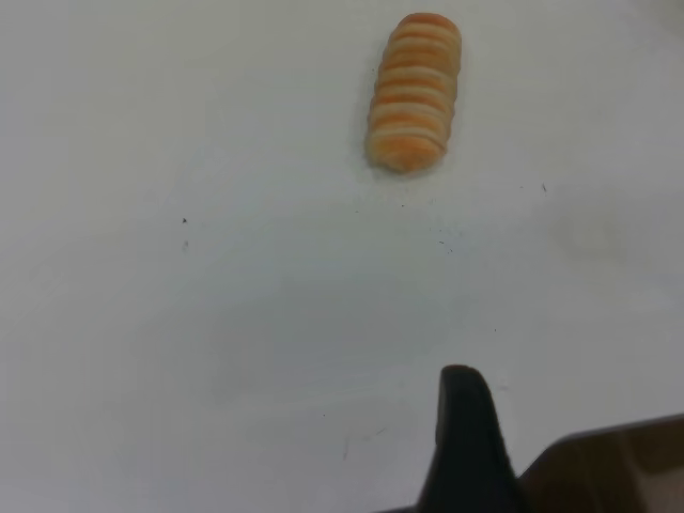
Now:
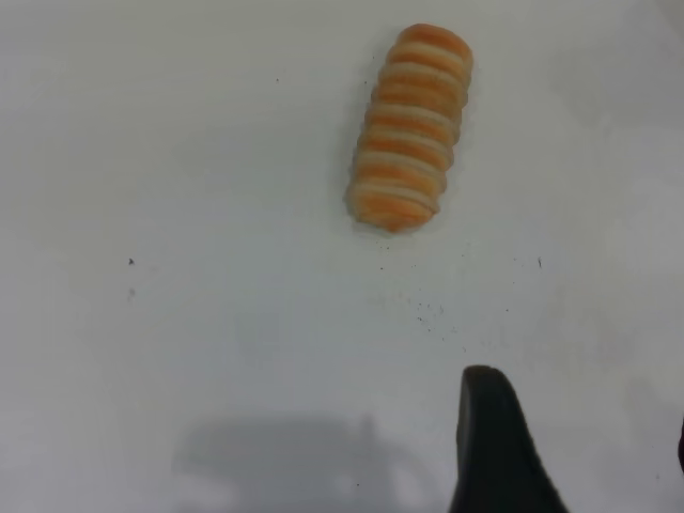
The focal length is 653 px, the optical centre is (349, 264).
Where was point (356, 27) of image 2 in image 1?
[361, 30]
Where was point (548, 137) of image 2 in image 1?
[536, 92]
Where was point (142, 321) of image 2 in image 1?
[195, 263]
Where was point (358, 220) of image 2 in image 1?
[377, 166]
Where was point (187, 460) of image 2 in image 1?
[241, 373]
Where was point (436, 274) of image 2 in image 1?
[451, 205]
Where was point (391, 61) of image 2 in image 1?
[392, 41]
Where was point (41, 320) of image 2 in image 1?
[108, 269]
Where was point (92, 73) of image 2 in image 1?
[146, 83]
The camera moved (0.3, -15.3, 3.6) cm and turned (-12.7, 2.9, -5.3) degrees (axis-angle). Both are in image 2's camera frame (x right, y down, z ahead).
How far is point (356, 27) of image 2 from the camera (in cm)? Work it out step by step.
Same point in image 1: (361, 30)
Lens distortion: small
Without the rotation = (361, 30) rotated by (12.7, -2.9, 5.3) degrees = (359, -149)
Parallax in y = -149 - 27 = -176 px
Pixels from centre = -149 - 264 = -413 px
Depth = (focal length · move down - pixels from centre · move ahead) / parallax = (653 · (-15.3) - (-413) · 3.6) / (-176) = (-9990.9 - (-1486.8)) / (-176) = -8504.1 / (-176) = 48.3 cm
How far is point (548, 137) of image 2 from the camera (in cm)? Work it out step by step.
Same point in image 1: (536, 92)
Lens distortion: small
Without the rotation = (536, 92) rotated by (12.7, -2.9, 5.3) degrees = (538, -53)
Parallax in y = -53 - 137 = -190 px
Pixels from centre = -53 - 264 = -317 px
Depth = (focal length · move down - pixels from centre · move ahead) / parallax = (653 · (-15.3) - (-317) · 3.6) / (-190) = (-9990.9 - (-1141.2)) / (-190) = -8849.7 / (-190) = 46.6 cm
